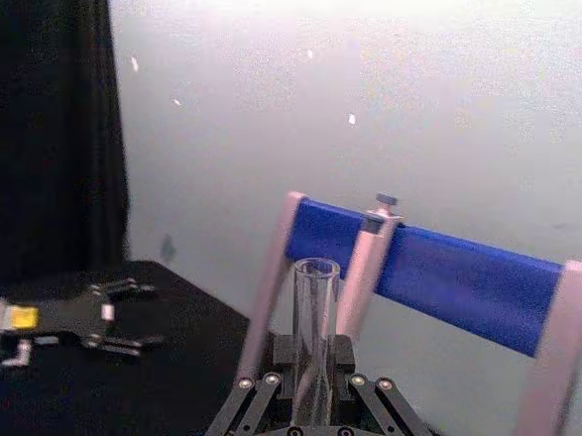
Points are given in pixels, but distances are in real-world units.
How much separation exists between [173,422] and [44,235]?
0.69 meters

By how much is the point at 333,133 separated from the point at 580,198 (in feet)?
0.95

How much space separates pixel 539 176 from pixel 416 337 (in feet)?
0.75

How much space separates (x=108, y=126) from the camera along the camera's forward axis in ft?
3.12

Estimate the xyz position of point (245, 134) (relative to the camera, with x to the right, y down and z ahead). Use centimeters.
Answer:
(-7.6, -14.0, 65.5)

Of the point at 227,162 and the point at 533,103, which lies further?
the point at 227,162

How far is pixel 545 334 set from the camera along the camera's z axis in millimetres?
260

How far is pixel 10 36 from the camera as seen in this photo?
81.1 centimetres

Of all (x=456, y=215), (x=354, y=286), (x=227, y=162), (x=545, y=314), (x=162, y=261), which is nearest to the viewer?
(x=545, y=314)

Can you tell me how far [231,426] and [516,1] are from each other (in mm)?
426

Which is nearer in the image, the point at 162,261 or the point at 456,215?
the point at 456,215

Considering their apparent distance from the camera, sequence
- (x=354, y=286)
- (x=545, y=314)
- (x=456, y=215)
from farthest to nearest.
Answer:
(x=456, y=215) → (x=354, y=286) → (x=545, y=314)

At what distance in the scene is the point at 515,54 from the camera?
36.6 centimetres

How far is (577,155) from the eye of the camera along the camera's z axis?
1.121ft

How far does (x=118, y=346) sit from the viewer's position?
15.67 inches

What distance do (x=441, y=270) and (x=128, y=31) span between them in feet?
2.91

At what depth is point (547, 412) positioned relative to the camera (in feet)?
0.84

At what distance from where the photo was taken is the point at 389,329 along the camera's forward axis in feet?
1.64

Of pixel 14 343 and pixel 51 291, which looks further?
pixel 51 291

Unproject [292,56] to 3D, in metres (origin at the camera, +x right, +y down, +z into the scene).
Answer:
(0.003, -0.231, 0.561)

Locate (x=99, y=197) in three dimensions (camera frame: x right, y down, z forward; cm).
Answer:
(-47.6, -5.1, 97.1)

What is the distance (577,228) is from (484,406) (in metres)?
0.22

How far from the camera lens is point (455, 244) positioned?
12.51 inches
